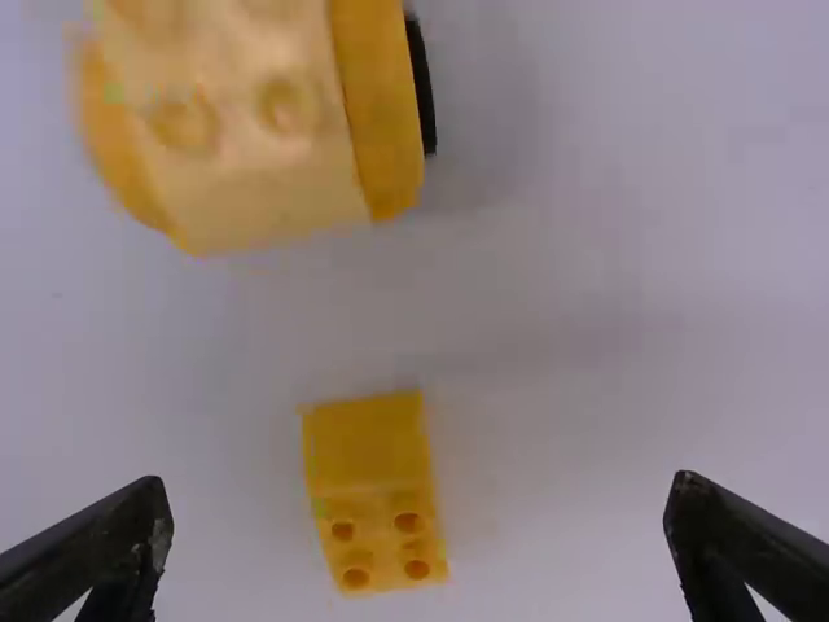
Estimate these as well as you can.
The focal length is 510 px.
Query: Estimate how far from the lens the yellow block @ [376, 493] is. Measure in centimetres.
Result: 12 cm
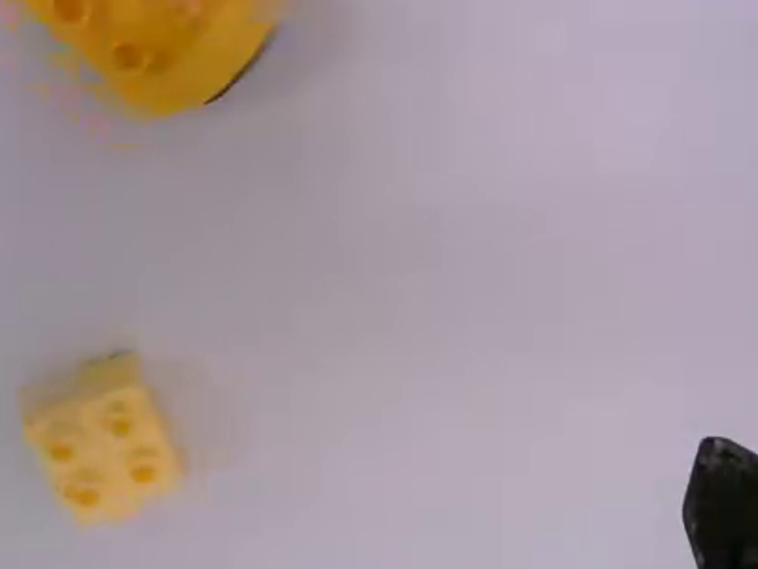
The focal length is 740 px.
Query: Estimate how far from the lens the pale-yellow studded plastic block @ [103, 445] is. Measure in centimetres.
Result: 20 cm
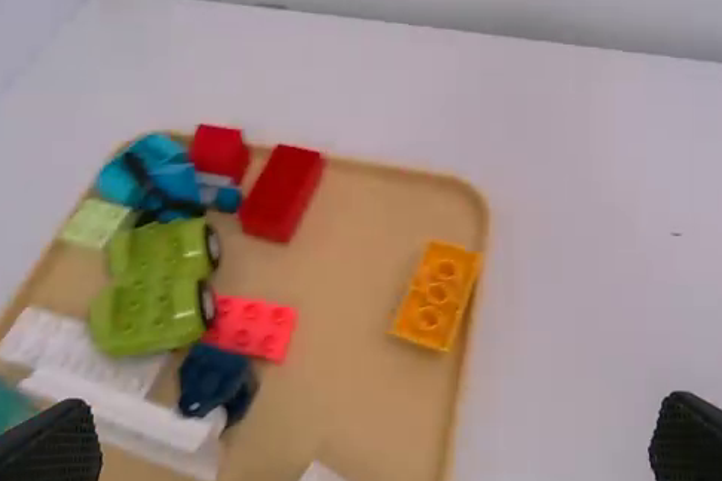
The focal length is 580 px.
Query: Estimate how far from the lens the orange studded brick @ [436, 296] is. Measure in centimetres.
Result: 32 cm
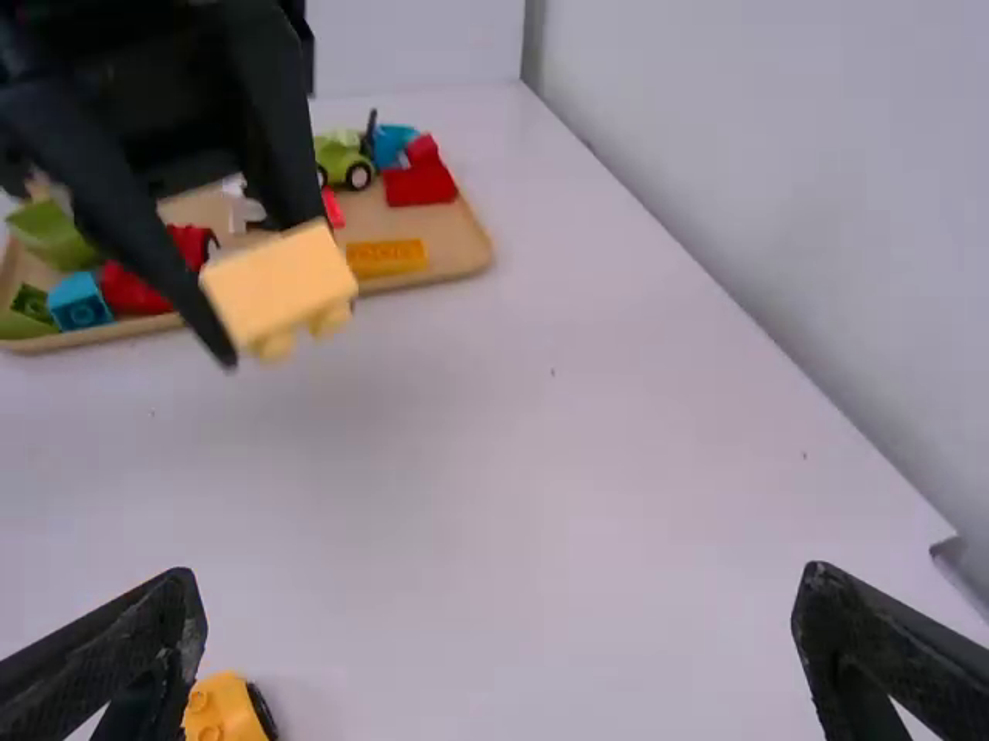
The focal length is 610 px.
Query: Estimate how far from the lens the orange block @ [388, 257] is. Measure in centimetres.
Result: 48 cm
